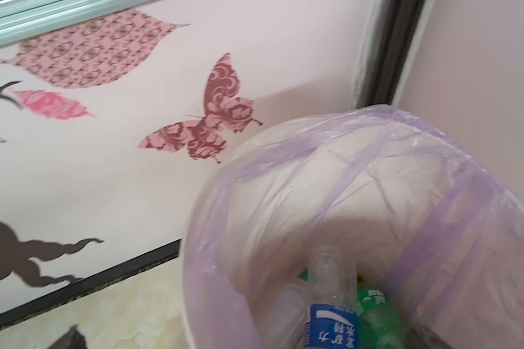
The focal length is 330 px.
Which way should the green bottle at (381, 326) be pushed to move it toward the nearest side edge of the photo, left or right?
Right.
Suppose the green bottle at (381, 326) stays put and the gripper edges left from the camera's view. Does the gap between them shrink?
No.
